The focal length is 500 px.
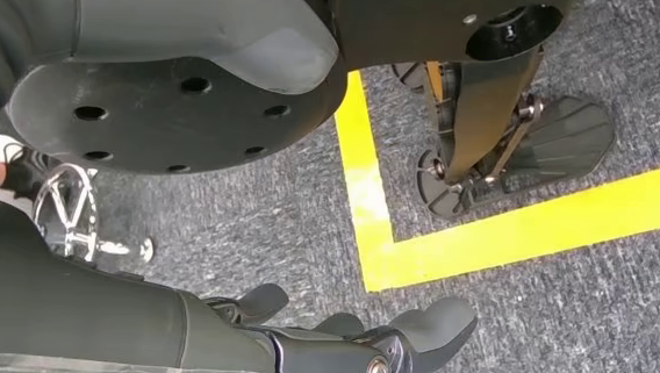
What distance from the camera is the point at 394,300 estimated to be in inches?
34.86

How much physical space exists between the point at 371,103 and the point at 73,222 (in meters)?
0.99

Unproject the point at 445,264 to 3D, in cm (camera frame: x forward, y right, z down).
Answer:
(83.2, 19.4, 13.0)

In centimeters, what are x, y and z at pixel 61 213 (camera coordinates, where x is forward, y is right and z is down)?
(148.4, -79.5, 8.0)

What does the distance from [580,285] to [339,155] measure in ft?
1.62

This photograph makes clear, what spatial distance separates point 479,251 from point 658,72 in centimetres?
35.6

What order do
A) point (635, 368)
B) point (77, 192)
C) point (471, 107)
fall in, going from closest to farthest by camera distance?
1. point (471, 107)
2. point (635, 368)
3. point (77, 192)

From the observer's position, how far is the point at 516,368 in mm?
737

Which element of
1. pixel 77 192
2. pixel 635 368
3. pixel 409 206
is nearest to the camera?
pixel 635 368

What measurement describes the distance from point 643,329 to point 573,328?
8.6 centimetres

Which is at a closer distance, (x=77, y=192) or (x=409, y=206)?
(x=409, y=206)

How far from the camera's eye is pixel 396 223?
90.0 centimetres

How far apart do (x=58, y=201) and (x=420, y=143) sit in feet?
3.78

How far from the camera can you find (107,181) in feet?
5.14

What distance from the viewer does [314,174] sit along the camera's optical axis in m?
1.04

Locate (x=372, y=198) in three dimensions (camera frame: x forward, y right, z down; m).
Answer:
(0.941, 0.080, 0.022)

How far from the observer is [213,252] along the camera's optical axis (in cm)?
120.7

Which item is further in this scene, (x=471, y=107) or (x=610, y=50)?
(x=610, y=50)

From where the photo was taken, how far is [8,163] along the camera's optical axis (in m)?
1.62

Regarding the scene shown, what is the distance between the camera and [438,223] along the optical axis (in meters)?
0.85

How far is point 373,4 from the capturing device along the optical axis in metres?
0.23

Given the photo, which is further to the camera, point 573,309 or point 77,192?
point 77,192

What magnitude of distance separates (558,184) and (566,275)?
0.13 m
